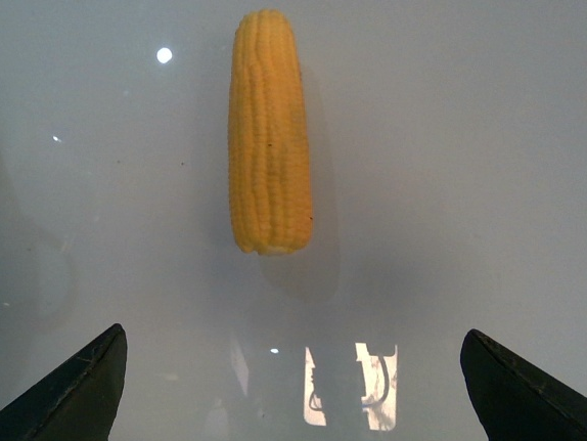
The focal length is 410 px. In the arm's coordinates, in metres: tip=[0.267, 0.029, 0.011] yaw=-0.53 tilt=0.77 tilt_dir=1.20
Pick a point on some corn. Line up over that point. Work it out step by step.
Corn: pixel (271, 133)
Where the gripper would land: (308, 345)
Offset right in the picture ≈ -0.017 m
Offset up in the picture ≈ 0.115 m
Picture right, in the arm's axes = (cos(yaw), sin(yaw)) = (cos(-0.53), sin(-0.53)) = (0.863, -0.506)
Picture up, in the arm's axes = (-sin(yaw), cos(yaw)) = (0.506, 0.863)
Move = offset right × picture right + offset up × picture up = -0.017 × (0.863, -0.506) + 0.115 × (0.506, 0.863) = (0.044, 0.108) m
New position = tip + move = (0.267, 0.029) + (0.044, 0.108) = (0.311, 0.137) m
Length of the move = √(0.044² + 0.108²) = 0.117 m
Already lined up (within 0.02 m)? 0.117 ≥ 0.02, so no
